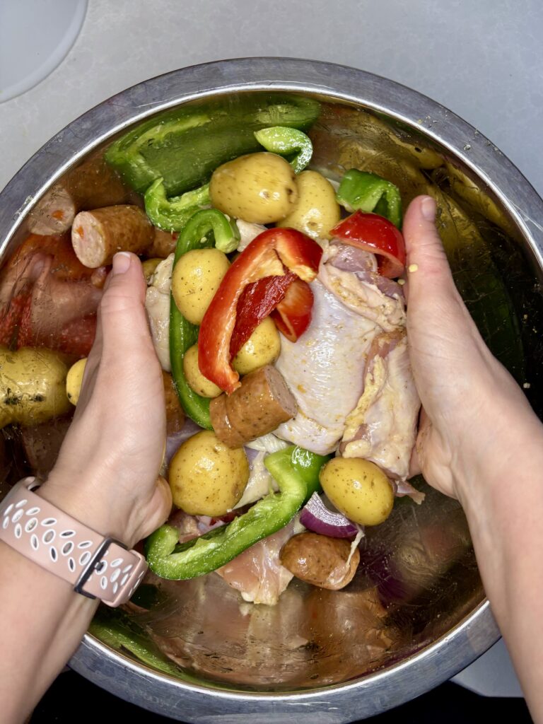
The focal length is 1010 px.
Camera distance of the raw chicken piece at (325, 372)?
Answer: Around 584 mm.
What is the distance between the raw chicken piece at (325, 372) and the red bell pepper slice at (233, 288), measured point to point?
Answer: Around 76 mm.
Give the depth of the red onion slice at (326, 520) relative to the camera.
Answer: Around 603 mm.
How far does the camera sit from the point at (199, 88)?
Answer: Around 543 mm.
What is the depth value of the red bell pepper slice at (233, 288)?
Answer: Around 555 mm.
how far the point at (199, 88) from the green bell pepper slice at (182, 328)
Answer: Around 136 mm.
